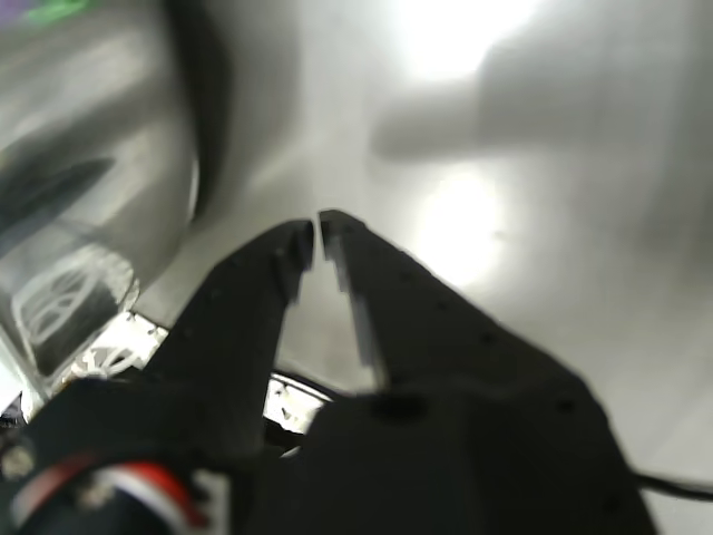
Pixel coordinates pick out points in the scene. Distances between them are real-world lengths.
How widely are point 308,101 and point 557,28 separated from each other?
7.5 cm

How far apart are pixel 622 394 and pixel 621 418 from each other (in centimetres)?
1.5

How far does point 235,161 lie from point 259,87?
0.112 feet

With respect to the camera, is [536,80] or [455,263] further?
[455,263]

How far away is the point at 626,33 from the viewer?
0.248ft

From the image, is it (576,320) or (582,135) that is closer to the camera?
(582,135)

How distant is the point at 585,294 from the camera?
0.124 meters

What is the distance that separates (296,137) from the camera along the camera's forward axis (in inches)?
5.67

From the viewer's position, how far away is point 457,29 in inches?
3.83

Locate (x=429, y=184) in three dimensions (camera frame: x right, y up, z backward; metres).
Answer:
(0.023, 0.024, -0.131)

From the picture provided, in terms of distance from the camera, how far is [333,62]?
4.74 inches

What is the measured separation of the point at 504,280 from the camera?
13.7 cm

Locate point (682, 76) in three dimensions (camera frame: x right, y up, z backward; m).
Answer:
(0.073, 0.042, -0.073)

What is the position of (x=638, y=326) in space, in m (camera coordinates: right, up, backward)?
(0.087, -0.016, -0.119)

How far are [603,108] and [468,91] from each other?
3.4 centimetres

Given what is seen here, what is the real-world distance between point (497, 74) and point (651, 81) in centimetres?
3.8

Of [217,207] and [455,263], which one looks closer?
[455,263]

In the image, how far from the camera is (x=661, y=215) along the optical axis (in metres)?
0.097

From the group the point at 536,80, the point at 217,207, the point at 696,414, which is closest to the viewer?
the point at 536,80

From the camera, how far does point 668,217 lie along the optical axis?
0.095 metres

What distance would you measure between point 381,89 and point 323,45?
0.020 m

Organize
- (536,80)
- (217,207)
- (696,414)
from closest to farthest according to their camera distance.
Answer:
(536,80) < (696,414) < (217,207)

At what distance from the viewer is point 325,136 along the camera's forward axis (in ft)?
0.455
